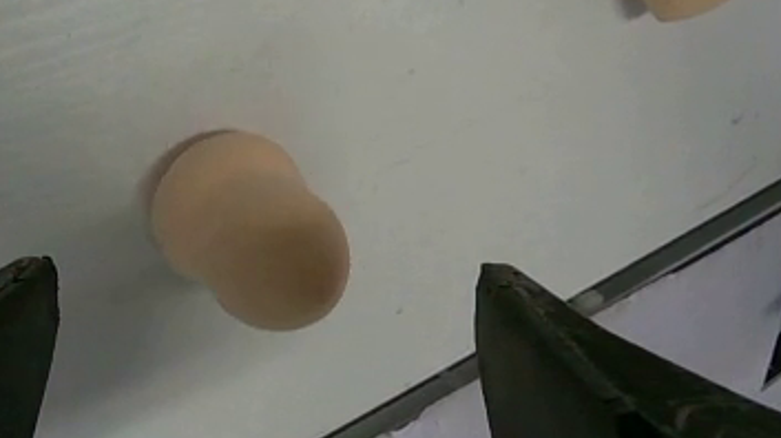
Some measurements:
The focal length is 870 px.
Query: What distance is the beige egg-shaped sponge @ (244, 228) from the robot's fingertips? (Unit: cm)
Result: 3.9 centimeters
